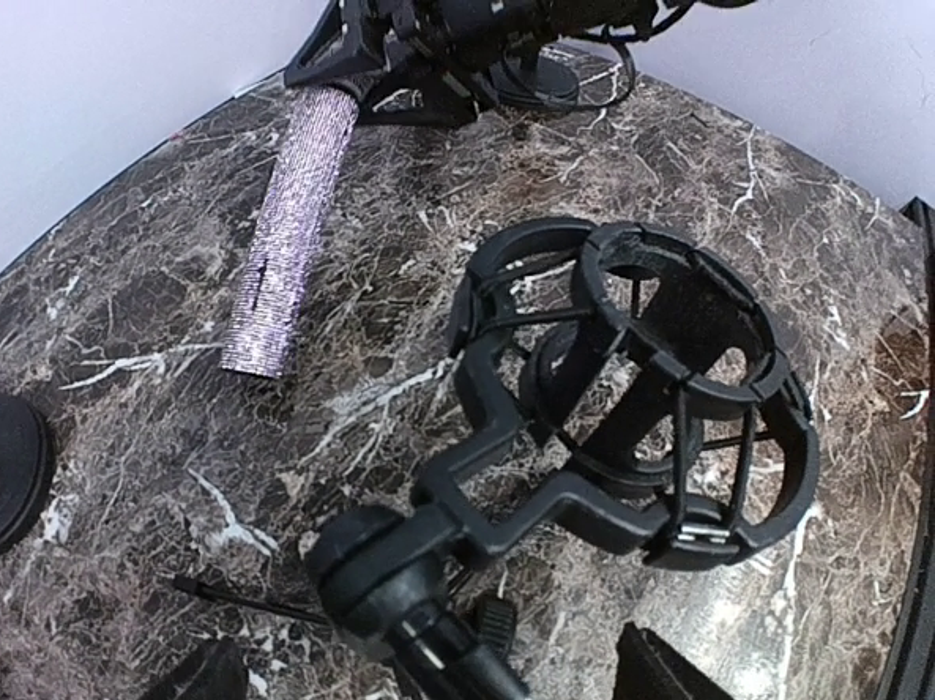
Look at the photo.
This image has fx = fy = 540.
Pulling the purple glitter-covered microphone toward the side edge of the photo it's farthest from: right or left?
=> right
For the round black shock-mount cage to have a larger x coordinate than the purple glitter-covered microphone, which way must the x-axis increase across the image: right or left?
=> right
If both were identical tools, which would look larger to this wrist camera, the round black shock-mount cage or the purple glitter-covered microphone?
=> the round black shock-mount cage
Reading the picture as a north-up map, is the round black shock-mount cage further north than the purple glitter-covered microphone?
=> no
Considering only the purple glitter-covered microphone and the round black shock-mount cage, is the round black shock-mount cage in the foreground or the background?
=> the foreground
